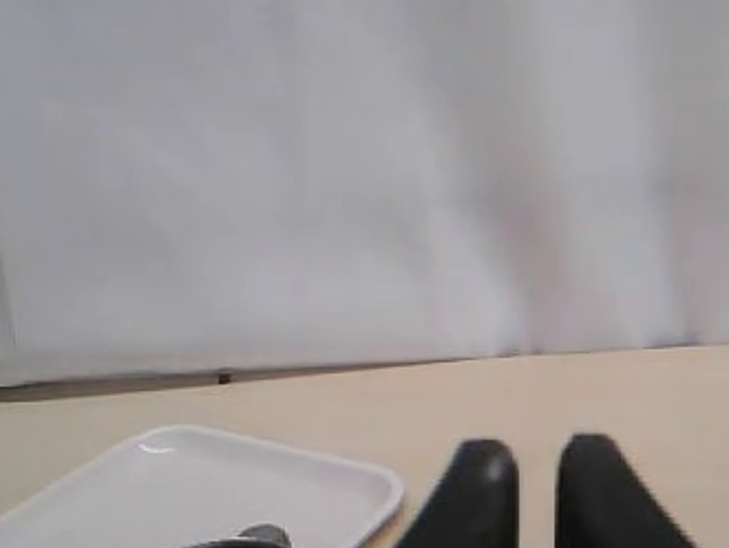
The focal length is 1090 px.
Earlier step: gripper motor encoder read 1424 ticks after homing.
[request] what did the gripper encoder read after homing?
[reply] It read 1424 ticks.
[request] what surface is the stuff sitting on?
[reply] a light tan, wood-look tabletop
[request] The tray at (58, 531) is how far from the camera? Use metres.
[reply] 0.551
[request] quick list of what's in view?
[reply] white tray, partly visible dark object, black gripper fingers, pale backdrop
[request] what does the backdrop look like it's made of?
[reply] It looks like a hanging sheet of fabric or similar soft material.
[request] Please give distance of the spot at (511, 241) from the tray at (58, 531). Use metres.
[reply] 0.284
